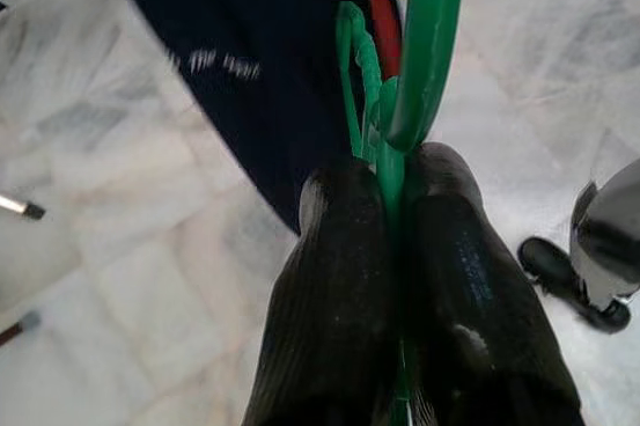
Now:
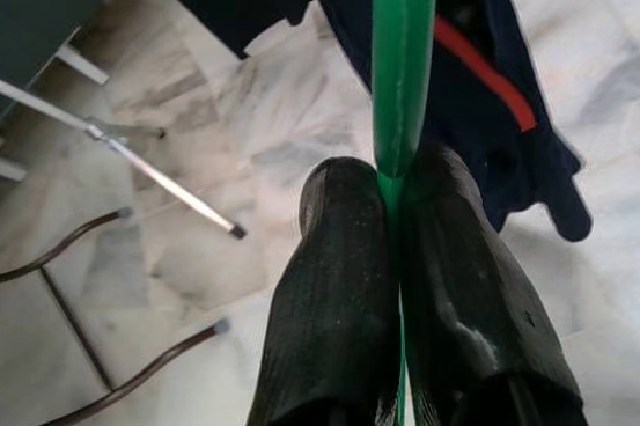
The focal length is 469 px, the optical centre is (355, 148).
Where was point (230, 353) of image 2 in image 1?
[47, 348]
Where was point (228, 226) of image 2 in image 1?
[19, 207]
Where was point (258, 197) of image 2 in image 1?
[54, 168]
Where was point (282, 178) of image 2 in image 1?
[81, 144]
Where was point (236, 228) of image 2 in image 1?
[30, 208]
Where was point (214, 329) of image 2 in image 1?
[20, 326]
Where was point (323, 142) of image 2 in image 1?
[126, 98]
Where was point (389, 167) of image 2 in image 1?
on the gripper
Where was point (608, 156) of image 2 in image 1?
hidden
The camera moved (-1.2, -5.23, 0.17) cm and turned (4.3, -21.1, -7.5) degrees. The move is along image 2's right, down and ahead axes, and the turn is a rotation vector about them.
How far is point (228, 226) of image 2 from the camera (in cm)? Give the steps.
In image 1: (19, 207)
Lens distortion: small
Corrected for the turn = (19, 207) rotated by (-4.3, 21.1, 7.5) degrees = (226, 203)
Disparity in y = 203 - 226 = -23 px
Pixels from centre = 203 - 148 = 55 px
Depth = (focal length * move down - pixels from centre * move ahead) / disparity = (469 * (-5.23) - 55 * 0.17) / (-23) = (-2452.87 - 9.35) / (-23) = -2462.22 / (-23) = 107.1 cm
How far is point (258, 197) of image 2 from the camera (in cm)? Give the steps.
In image 1: (54, 168)
Lens distortion: small
Corrected for the turn = (54, 168) rotated by (-4.3, 21.1, 7.5) degrees = (256, 175)
Disparity in y = 175 - 197 = -22 px
Pixels from centre = 175 - 148 = 27 px
Depth = (focal length * move down - pixels from centre * move ahead) / disparity = (469 * (-5.23) - 27 * 0.17) / (-22) = (-2452.87 - 4.59) / (-22) = -2457.46 / (-22) = 111.7 cm
